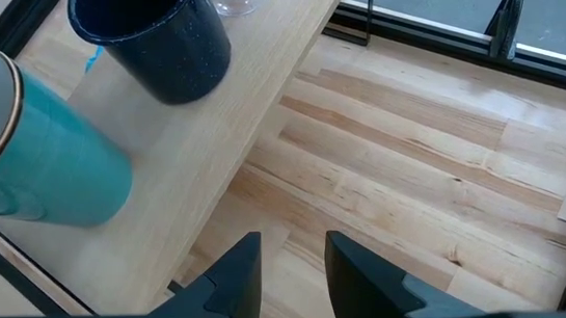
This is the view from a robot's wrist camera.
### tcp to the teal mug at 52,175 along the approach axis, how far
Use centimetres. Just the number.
10.5

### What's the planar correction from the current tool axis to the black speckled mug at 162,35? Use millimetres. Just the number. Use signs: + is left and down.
[+78, -72]

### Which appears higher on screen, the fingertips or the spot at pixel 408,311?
the fingertips

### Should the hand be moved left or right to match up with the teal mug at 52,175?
left

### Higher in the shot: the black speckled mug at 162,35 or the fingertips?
the black speckled mug at 162,35

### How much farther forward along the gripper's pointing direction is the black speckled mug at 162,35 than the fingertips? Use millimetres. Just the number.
143

